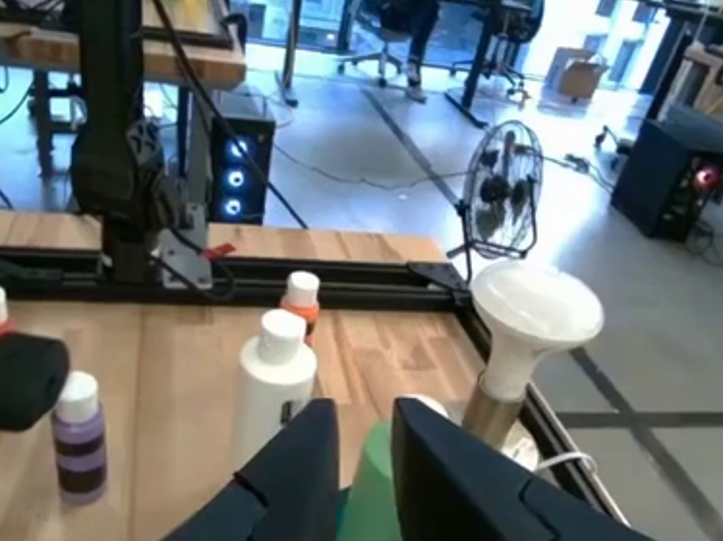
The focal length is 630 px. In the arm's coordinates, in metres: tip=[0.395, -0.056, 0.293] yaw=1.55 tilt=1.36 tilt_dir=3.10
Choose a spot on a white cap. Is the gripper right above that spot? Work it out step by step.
White cap: at (78, 406)
Where the gripper would land: below the picture
Error right in the picture ≈ -0.138 m
Error up in the picture ≈ 0.219 m
Picture right, in the arm's axes = (cos(yaw), sin(yaw)) = (cos(1.55), sin(1.55)) = (0.021, 1.000)
Picture up, in the arm's axes = (-sin(yaw), cos(yaw)) = (-1.000, 0.021)
Move = error right × picture right + error up × picture up = -0.138 × (0.021, 1.000) + 0.219 × (-1.000, 0.021) = (-0.222, -0.133) m
Goal = tip + move = (0.395, -0.056) + (-0.222, -0.133) = (0.173, -0.189) m
Length of the move = √((-0.222)² + (-0.133)²) = 0.259 m
Lined up (within 0.02 m)? 0.259 ≥ 0.02, so no
